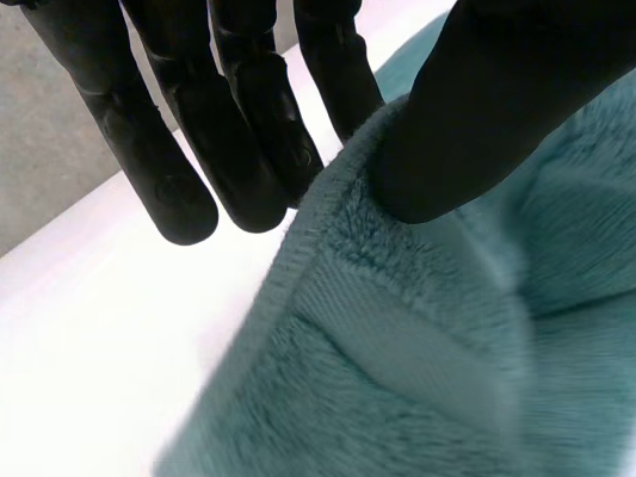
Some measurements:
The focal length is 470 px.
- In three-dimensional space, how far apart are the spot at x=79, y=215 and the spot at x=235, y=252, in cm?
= 33.4
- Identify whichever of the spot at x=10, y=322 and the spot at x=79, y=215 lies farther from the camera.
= spot at x=79, y=215
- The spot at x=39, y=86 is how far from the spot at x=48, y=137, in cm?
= 6.3
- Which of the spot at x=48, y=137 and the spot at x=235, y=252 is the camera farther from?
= spot at x=48, y=137
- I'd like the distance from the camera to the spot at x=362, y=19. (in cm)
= 64.7
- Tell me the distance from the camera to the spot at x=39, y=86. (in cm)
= 57.0
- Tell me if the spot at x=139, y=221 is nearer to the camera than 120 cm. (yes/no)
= yes
